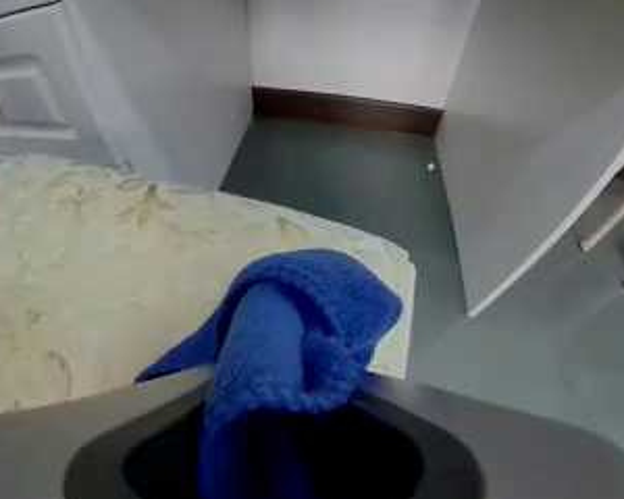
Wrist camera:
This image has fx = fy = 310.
Where in the image do you see any cloth, and how far from the camera (in cm)? It may not be in the frame, in which case answer "none".

277,373, 7.6cm

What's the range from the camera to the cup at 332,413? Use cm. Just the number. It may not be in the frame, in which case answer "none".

none

